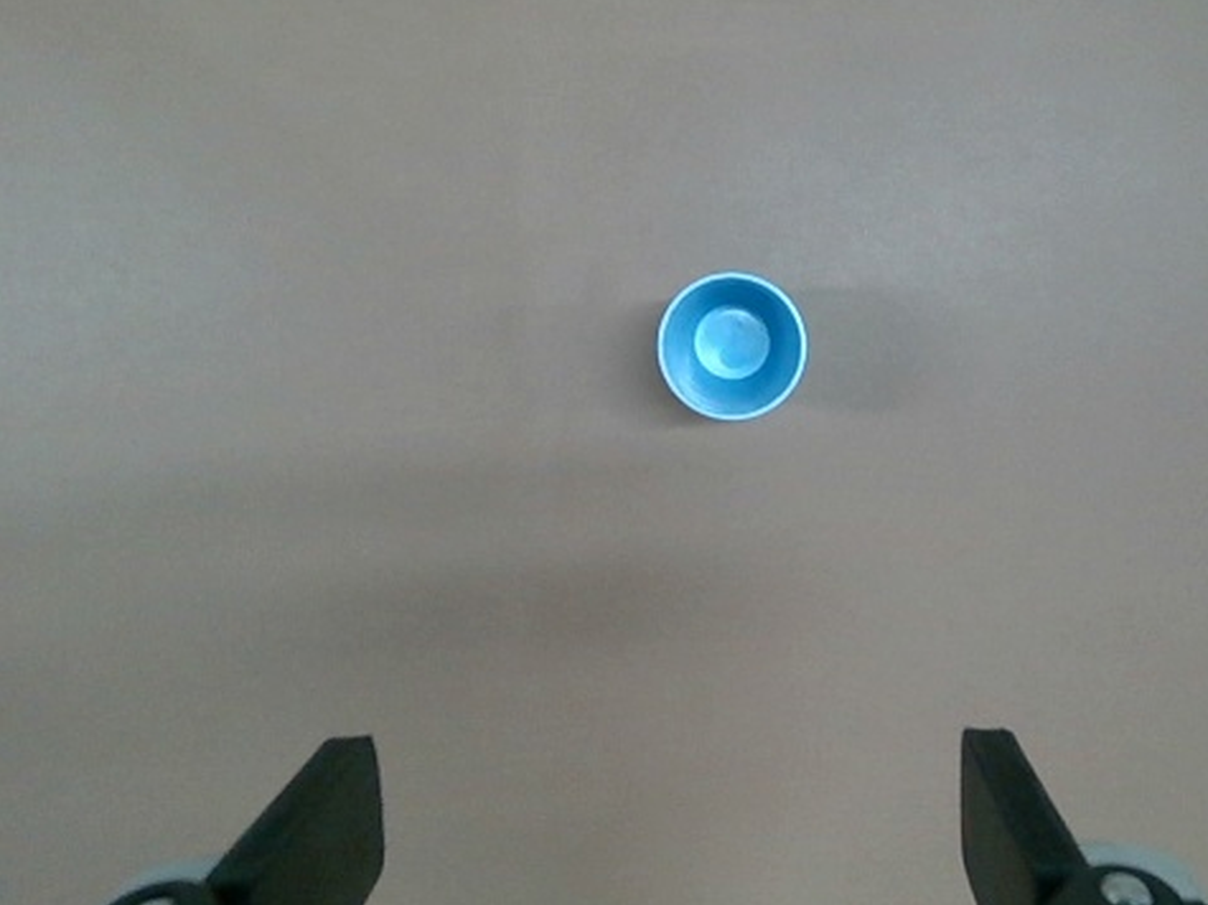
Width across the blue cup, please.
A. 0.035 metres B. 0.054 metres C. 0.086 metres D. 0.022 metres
C. 0.086 metres
